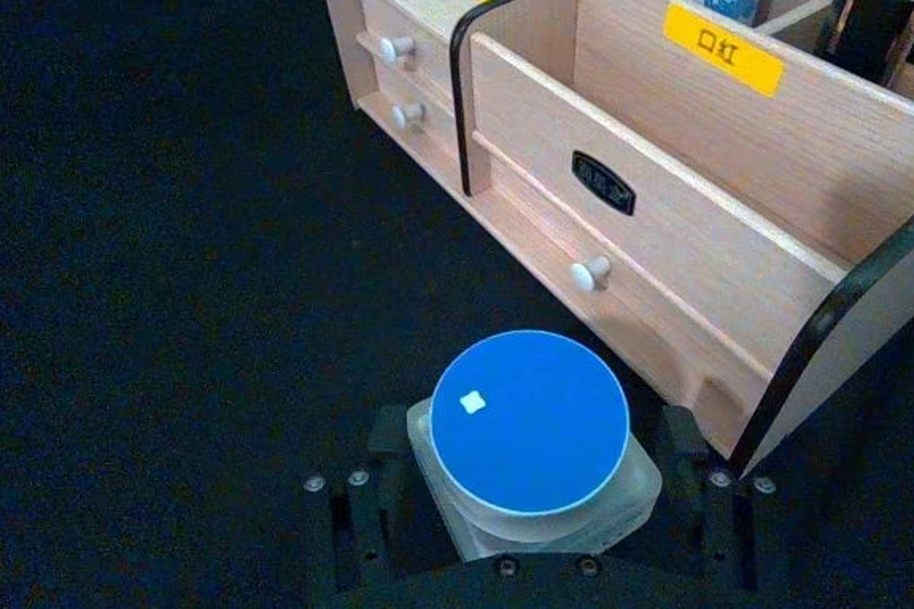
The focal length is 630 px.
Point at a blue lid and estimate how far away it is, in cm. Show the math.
Position in the image: (528, 409)
Edges: (431, 422), (628, 422)
Apparent size = 628 - 431 = 197 px
Actual size ~ 5.1 cm
Depth = focal length * actual size / apparent size = 630 * 5.1 / 197 = 16.3 cm
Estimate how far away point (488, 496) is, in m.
0.147
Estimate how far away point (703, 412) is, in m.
0.220
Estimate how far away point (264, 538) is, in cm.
20.4
